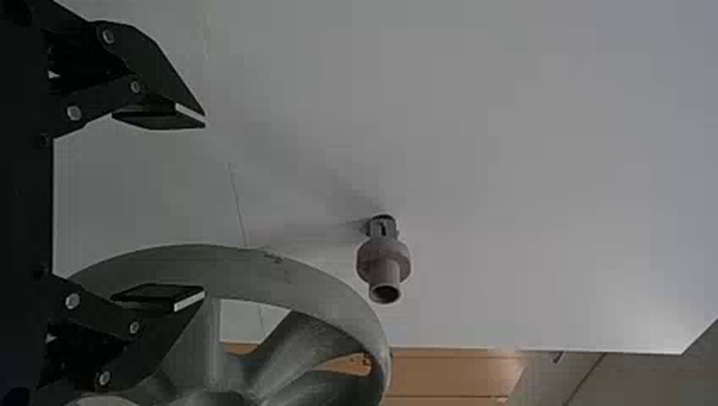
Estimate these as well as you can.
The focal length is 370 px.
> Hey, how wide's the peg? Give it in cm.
about 6.6 cm
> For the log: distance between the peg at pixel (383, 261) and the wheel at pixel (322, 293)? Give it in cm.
about 19.8 cm
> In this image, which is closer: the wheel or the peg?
the wheel
